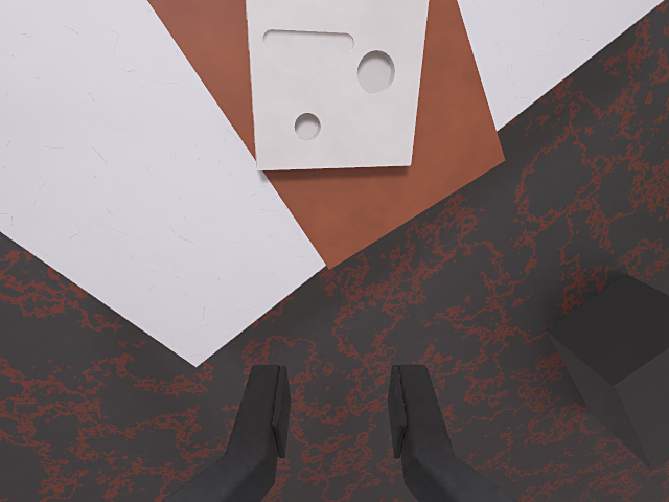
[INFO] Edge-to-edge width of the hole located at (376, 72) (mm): 41
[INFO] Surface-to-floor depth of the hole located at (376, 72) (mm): 12
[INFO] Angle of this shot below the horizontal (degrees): 61
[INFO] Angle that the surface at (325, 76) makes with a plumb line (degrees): 90
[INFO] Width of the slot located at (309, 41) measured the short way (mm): 17
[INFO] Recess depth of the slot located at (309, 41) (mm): 4
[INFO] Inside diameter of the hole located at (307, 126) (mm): 28
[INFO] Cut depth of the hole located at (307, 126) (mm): 15
